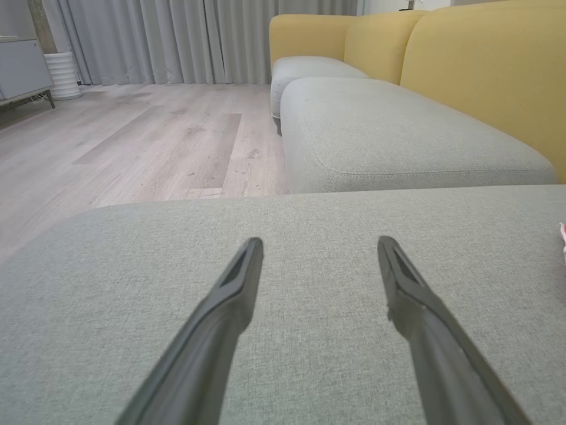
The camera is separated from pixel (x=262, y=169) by 53.9 in.
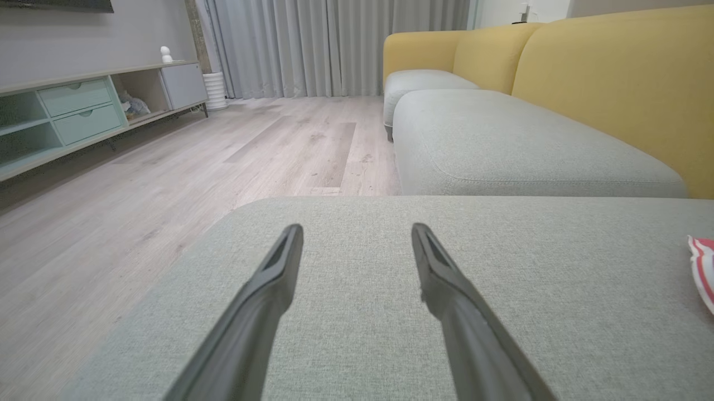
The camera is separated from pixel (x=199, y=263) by 12.6 in.
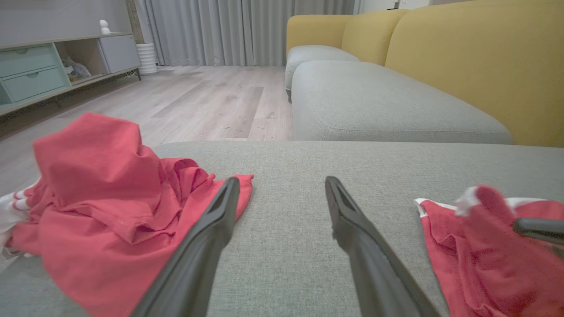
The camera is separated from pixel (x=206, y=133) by 50.8 in.
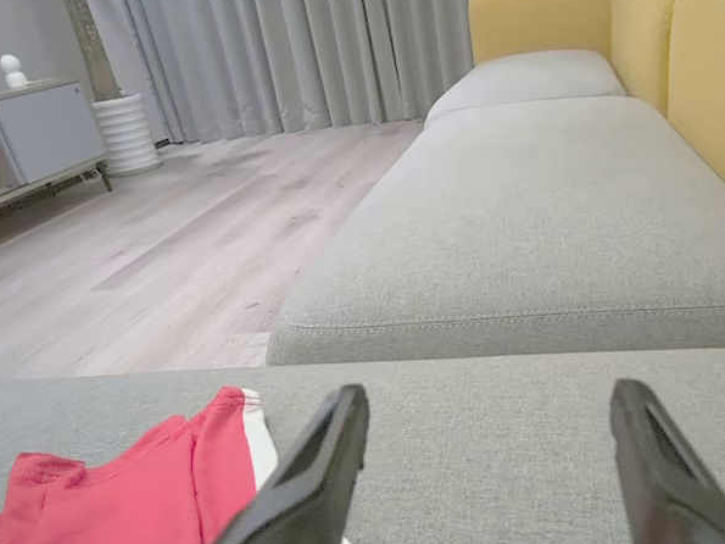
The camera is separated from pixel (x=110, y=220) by 105.3 in.
